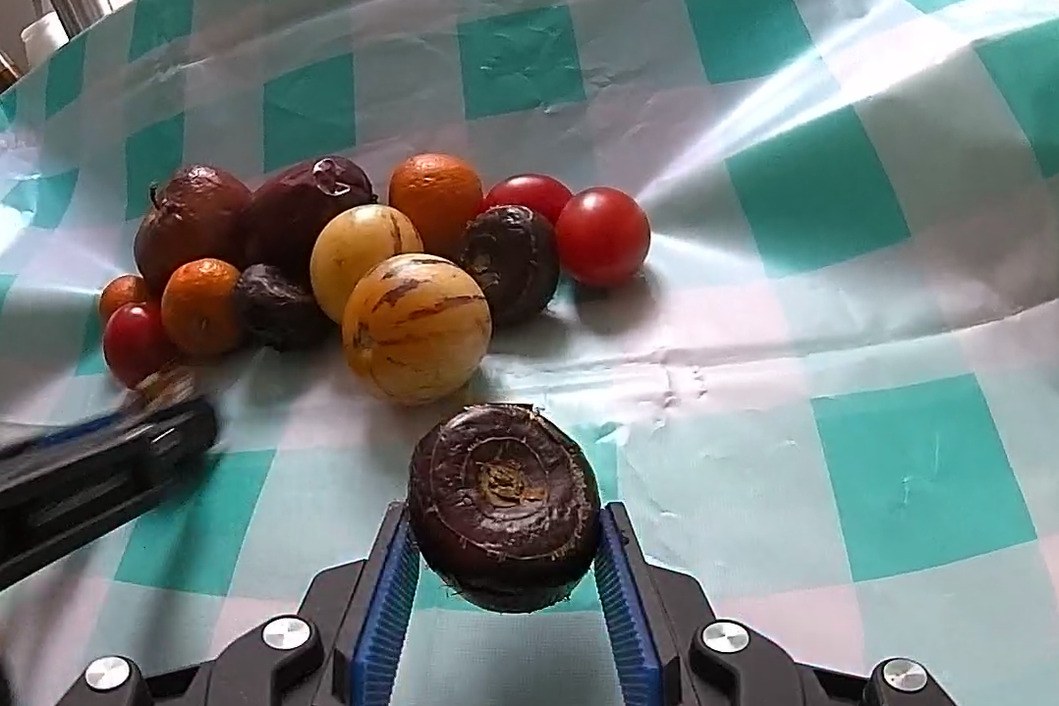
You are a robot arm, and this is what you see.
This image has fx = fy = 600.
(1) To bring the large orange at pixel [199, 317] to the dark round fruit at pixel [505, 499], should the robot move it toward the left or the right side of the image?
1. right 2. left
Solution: 1
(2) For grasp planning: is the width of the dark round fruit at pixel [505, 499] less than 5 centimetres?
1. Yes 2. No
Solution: 1
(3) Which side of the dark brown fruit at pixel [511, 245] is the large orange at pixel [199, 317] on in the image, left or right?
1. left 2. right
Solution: 1
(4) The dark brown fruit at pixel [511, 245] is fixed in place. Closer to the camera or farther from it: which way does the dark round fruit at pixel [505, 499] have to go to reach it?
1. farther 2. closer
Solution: 1
